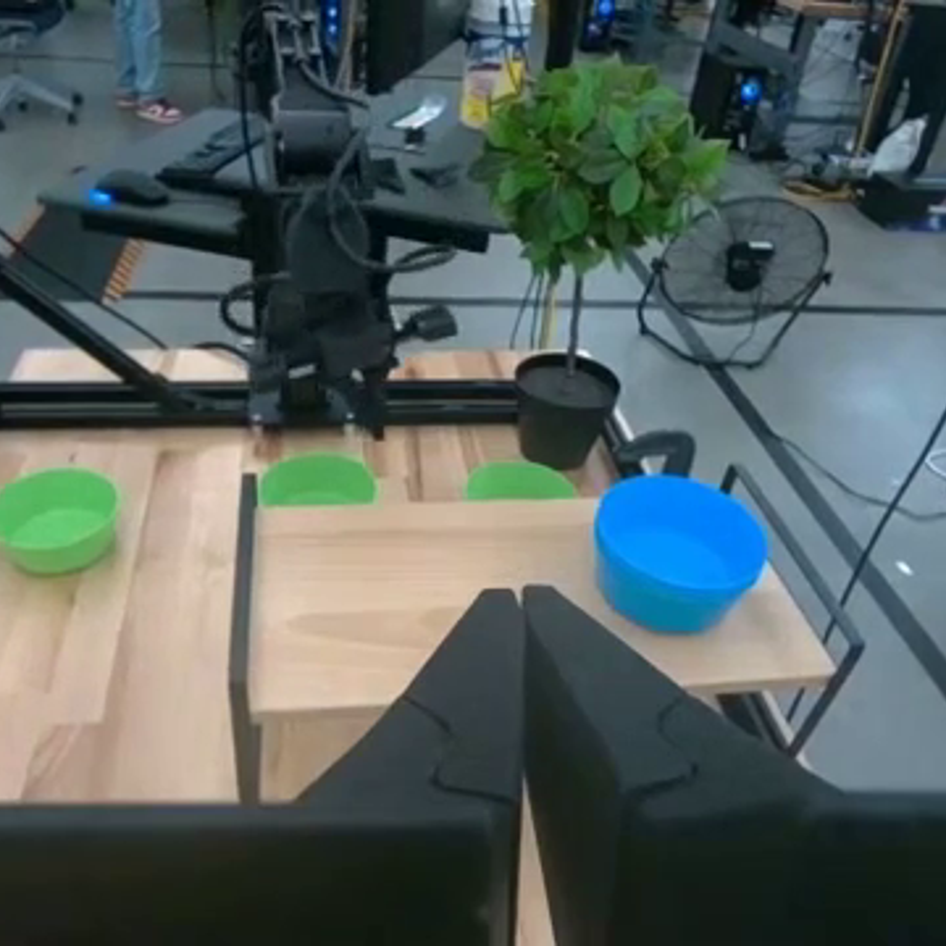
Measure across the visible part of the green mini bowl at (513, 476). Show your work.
True size ≈ 10.6 cm
Edge pixels: (468, 481), (565, 478)
Apparent size = √((565 - 468)² + (481 - 478)²) = 97 px
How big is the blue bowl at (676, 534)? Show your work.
True size ≈ 11.4 cm
Edge pixels: (597, 554), (765, 554)
Apparent size = 765 - 597 = 168 px
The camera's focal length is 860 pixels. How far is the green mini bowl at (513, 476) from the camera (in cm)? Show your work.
Depth = focal length · true size / apparent size = 860 · 10.6 / 97 = 94.0 cm
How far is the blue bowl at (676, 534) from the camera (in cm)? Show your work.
Depth = focal length · true size / apparent size = 860 · 11.4 / 168 = 58.4 cm
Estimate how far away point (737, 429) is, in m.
2.59
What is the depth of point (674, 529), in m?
0.63
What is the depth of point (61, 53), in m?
4.90
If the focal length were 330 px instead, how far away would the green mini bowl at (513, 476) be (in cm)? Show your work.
Depth = focal length · true size / apparent size = 330 · 10.6 / 97 = 36.1 cm
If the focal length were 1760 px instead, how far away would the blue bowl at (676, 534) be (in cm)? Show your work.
Depth = focal length · true size / apparent size = 1760 · 11.4 / 168 = 119.4 cm
